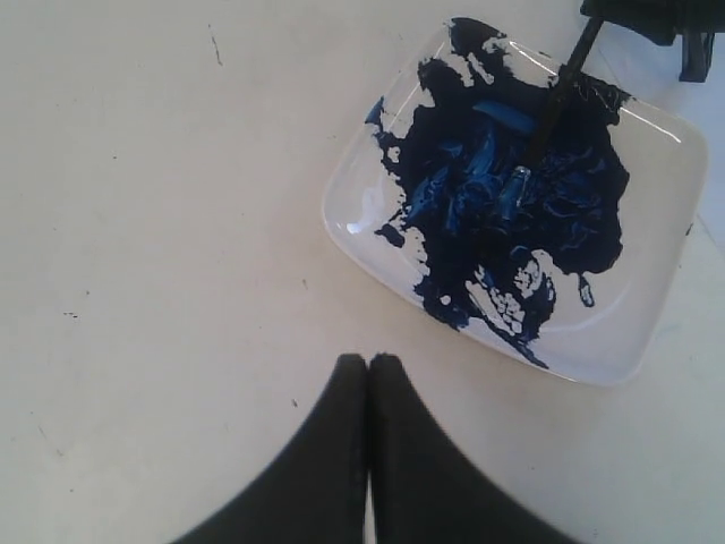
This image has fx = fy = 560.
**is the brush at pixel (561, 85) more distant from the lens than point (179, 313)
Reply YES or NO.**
YES

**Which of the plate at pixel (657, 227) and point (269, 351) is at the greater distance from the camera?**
The plate at pixel (657, 227) is further away.

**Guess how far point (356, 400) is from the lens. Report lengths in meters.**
It's 0.094 m away.

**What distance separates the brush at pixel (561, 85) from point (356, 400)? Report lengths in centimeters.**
~41.0 cm

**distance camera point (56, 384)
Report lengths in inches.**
Somewhere near 13.1 in.

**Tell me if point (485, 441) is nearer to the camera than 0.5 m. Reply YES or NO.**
YES

